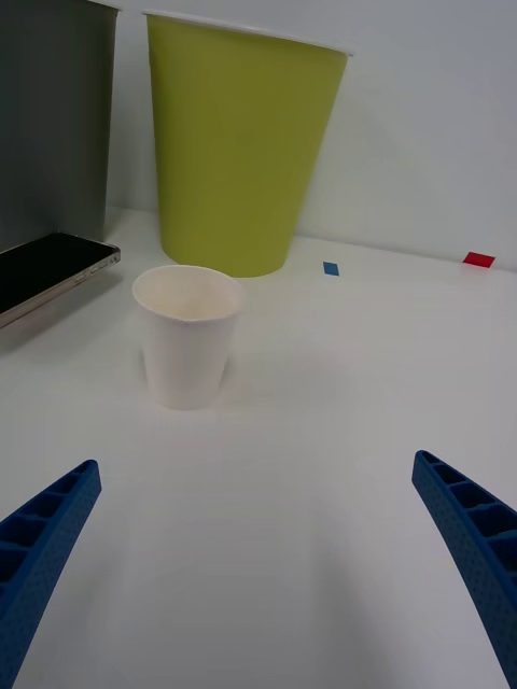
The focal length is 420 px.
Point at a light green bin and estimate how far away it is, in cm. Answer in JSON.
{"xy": [237, 137], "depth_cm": 38.4}
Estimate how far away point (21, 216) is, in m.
0.396
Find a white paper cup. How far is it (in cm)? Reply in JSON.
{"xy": [187, 328], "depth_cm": 24.7}
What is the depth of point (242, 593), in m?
0.204
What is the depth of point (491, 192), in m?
0.579
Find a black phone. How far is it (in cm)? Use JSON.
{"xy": [29, 276], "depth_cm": 34.1}
